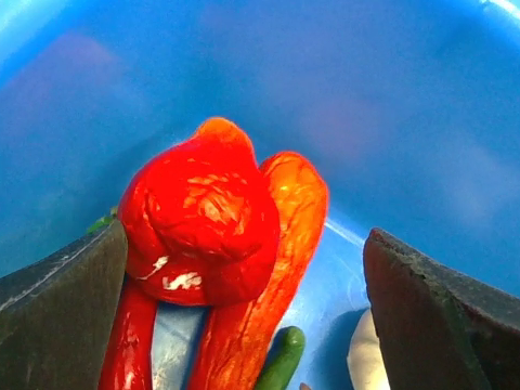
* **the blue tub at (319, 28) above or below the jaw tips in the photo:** above
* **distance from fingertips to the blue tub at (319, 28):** 8.2 cm
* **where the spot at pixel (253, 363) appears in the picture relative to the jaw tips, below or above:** below
